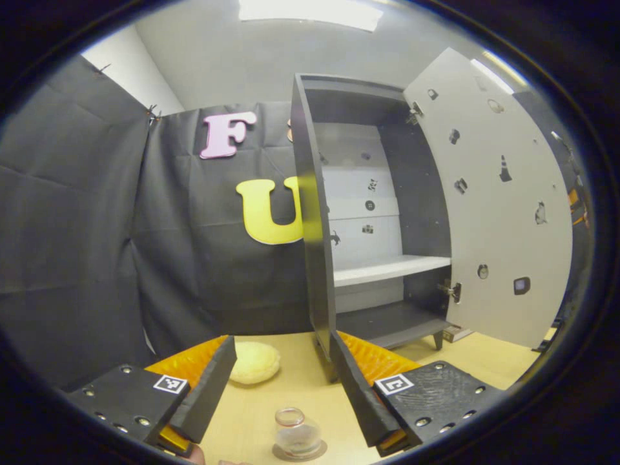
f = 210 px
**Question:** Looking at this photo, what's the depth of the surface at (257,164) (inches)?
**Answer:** 34.0 inches

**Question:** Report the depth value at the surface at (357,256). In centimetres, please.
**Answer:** 73.9 centimetres

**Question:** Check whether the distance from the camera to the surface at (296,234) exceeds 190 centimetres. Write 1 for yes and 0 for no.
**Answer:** 0

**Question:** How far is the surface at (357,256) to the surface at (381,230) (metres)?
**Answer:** 0.149 metres

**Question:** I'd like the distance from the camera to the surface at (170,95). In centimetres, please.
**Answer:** 140.2 centimetres

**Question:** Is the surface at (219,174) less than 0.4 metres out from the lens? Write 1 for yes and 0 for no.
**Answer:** 0

